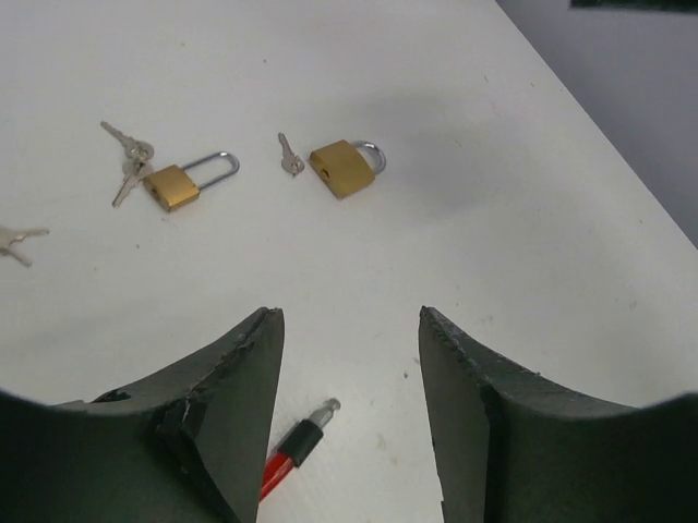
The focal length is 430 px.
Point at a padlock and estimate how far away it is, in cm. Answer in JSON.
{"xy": [338, 162], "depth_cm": 36.9}
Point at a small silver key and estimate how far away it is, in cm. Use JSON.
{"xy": [291, 163], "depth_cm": 36.7}
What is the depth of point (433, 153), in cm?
44.8
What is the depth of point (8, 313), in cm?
24.1
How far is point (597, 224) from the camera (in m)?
0.504
